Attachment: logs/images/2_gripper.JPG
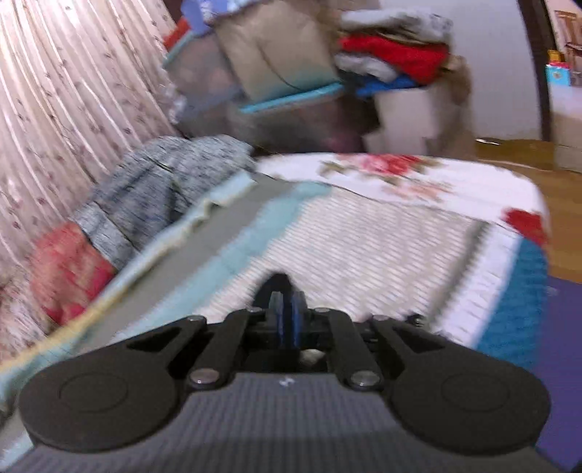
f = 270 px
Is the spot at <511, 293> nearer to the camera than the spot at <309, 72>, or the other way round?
spot at <511, 293>
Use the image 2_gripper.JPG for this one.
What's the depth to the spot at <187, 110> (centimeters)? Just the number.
114.8
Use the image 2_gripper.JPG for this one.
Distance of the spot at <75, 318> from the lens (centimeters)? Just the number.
47.4
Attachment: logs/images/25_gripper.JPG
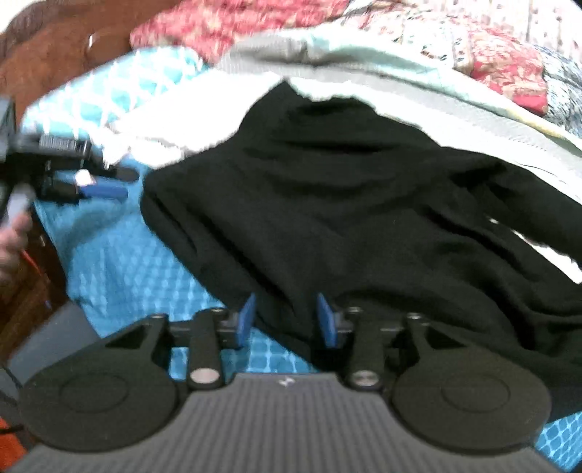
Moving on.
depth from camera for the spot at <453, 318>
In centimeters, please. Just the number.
15.9
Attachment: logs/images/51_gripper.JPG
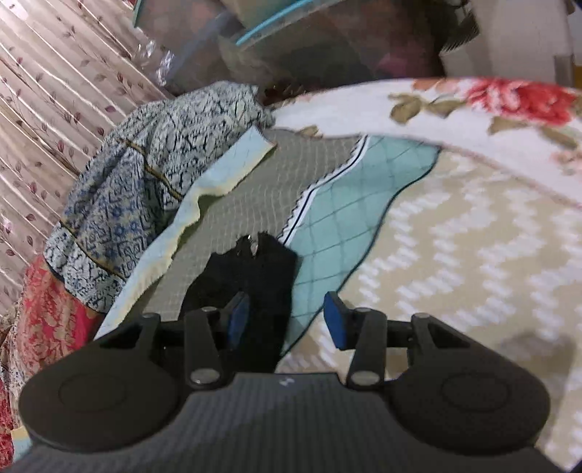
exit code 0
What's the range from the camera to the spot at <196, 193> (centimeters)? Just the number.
37.9
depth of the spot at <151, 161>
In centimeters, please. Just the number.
43.0
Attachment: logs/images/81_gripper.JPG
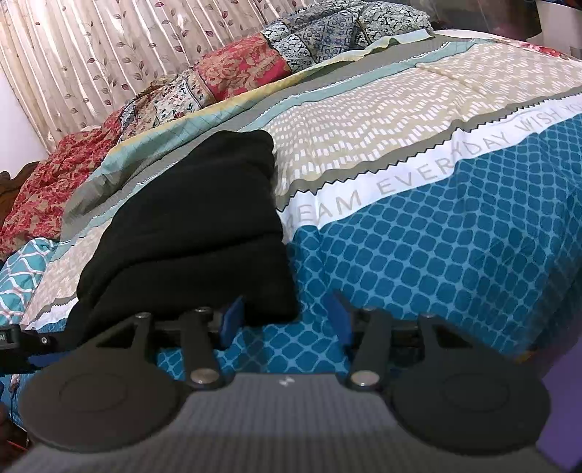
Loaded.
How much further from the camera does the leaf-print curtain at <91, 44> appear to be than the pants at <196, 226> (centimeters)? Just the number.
71.4
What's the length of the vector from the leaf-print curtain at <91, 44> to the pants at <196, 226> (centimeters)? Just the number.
157.0
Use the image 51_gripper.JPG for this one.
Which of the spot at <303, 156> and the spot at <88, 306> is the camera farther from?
spot at <88, 306>
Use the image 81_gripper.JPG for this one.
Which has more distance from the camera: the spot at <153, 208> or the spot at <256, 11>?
spot at <256, 11>
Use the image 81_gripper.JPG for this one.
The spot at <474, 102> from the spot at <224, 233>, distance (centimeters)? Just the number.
28.4
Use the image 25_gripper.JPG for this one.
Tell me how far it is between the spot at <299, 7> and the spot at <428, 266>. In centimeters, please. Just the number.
105.3
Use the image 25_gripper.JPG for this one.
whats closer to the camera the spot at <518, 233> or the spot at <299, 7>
spot at <518, 233>
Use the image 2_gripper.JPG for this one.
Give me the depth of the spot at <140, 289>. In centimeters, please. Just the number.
50.9
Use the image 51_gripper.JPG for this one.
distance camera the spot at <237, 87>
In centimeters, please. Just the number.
42.9
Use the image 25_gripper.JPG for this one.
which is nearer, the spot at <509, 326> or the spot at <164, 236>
spot at <509, 326>
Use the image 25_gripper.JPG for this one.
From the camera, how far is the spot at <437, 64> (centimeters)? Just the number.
45.0
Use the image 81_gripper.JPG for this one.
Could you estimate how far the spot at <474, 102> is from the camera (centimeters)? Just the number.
21.6
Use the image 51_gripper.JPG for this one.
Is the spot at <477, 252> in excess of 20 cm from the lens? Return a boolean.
false
